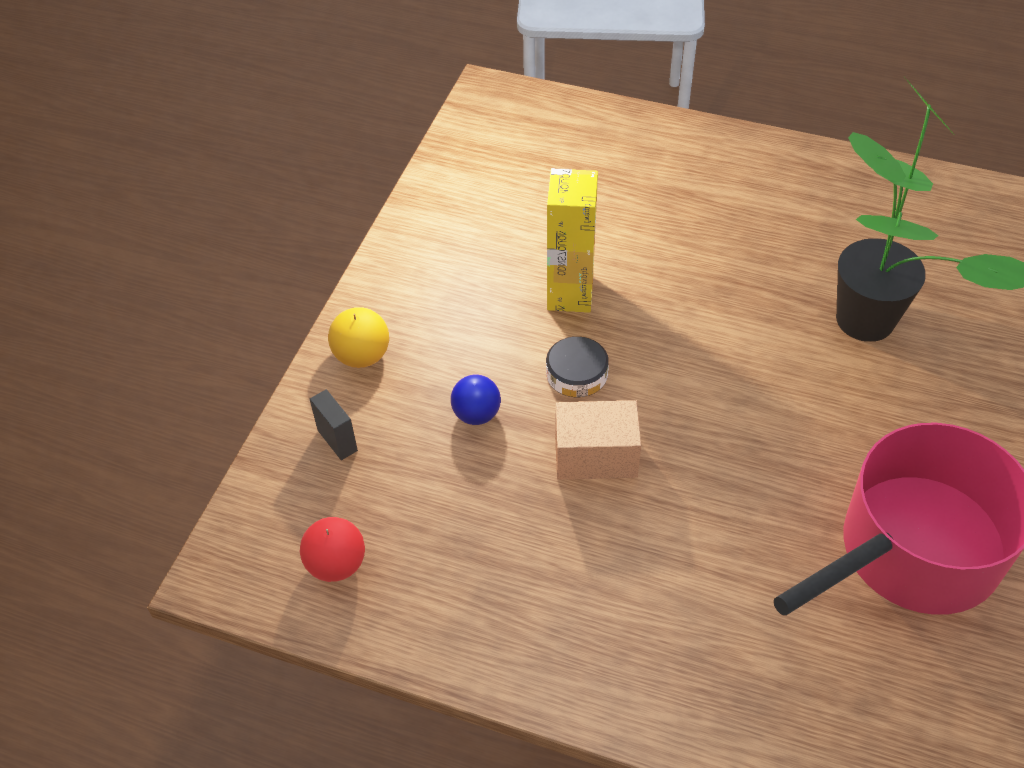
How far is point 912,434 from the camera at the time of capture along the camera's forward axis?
1.453 meters

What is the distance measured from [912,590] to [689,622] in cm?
25.9

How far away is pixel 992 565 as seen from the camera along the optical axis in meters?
1.323

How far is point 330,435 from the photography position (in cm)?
154.3

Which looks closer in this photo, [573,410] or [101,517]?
[573,410]

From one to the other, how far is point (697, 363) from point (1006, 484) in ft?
1.403

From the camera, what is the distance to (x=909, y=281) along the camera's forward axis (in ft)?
5.239

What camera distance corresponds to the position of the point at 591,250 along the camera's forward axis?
1612mm

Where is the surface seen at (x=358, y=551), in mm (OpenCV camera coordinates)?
(-183, 200, 1425)

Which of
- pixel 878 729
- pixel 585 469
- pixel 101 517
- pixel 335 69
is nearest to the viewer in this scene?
pixel 878 729

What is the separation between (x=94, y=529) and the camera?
2.519m

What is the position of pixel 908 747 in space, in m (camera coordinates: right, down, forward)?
(0.436, 0.400, 1.317)

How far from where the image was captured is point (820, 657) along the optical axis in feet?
4.539

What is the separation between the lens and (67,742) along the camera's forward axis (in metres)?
2.237

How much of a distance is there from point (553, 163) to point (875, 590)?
2.785 ft

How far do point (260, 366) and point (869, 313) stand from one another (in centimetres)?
158.3

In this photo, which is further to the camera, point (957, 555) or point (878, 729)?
point (957, 555)
